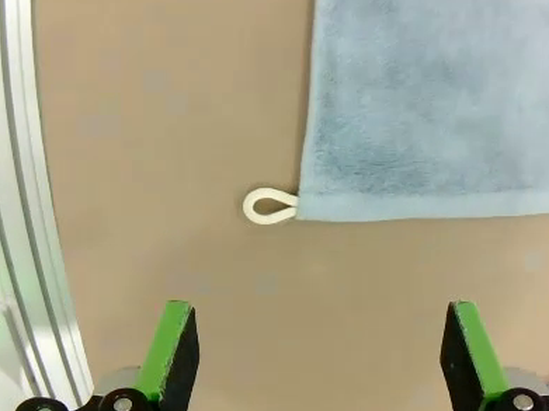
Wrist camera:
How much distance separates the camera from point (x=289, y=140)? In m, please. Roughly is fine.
That's 0.28 metres.
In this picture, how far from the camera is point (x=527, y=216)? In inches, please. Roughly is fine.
Its depth is about 13 inches.
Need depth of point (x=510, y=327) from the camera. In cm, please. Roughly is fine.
I'd estimate 37 centimetres.
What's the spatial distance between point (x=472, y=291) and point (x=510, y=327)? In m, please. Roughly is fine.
Just about 0.06 metres.
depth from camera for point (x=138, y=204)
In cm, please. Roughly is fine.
Somewhere near 29 centimetres.
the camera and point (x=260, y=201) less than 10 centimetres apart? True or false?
false
